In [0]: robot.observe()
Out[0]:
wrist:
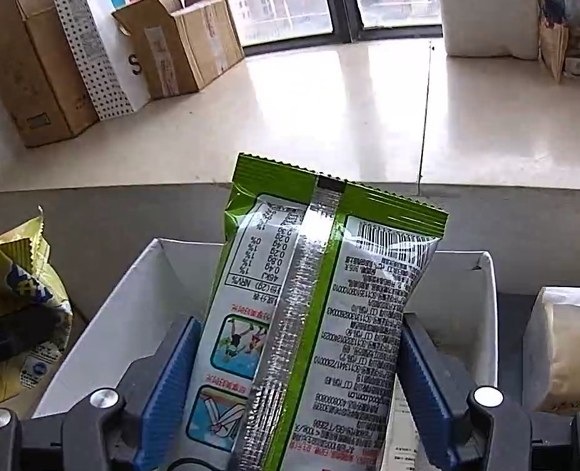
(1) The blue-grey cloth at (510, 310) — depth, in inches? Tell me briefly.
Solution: Maybe 12.9 inches.
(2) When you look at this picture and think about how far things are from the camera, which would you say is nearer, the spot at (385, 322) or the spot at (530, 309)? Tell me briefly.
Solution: Looks like the spot at (385, 322).
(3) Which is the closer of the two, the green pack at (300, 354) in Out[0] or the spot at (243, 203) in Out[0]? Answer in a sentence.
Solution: Pretty sure it's the green pack at (300, 354) in Out[0].
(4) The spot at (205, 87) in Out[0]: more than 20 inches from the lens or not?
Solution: yes
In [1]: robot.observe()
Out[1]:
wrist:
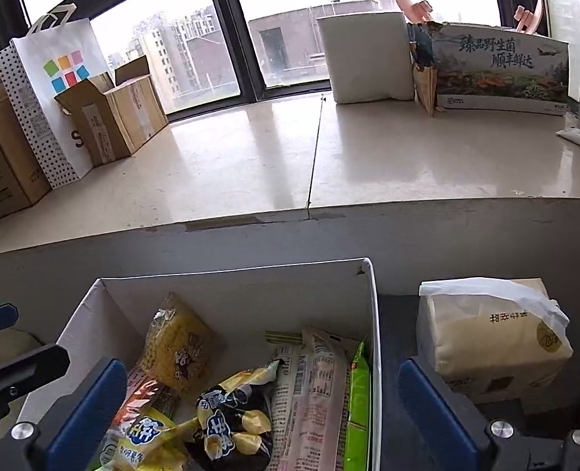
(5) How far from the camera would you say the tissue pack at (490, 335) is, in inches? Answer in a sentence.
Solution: I'd estimate 8.6 inches.
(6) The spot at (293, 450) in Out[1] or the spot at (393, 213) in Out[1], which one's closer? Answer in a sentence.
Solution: The spot at (293, 450) in Out[1] is nearer.
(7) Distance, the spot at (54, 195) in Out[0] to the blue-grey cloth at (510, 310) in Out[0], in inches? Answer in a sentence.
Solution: It's about 24.6 inches.
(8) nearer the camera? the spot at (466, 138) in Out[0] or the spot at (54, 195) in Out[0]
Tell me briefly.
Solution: Closer: the spot at (466, 138) in Out[0]
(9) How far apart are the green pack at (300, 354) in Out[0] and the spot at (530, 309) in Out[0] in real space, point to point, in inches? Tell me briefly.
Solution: Roughly 12.7 inches.
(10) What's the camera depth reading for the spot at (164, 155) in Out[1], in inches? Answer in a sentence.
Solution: The camera is 23.4 inches from the spot at (164, 155) in Out[1].
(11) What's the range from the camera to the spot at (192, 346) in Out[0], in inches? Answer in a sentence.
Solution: The depth is 4.2 inches.
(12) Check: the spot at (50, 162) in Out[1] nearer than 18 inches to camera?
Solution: no
